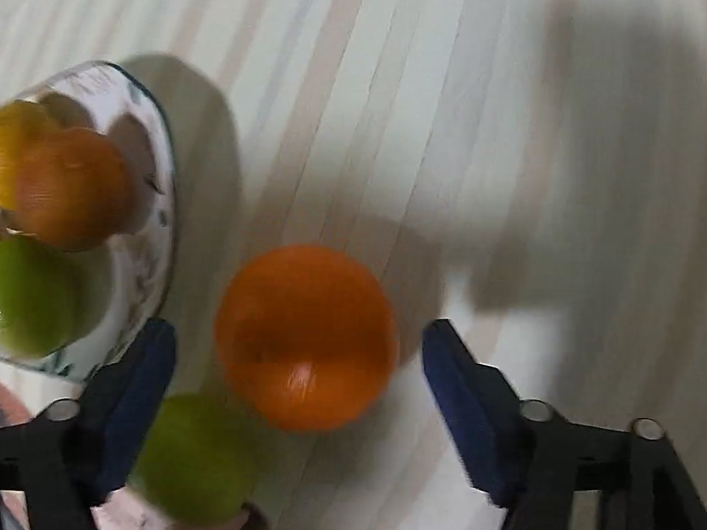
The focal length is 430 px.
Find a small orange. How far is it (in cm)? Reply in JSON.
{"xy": [305, 323], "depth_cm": 11.7}
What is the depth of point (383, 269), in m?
0.159
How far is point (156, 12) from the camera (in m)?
0.214
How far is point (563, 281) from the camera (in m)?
0.134
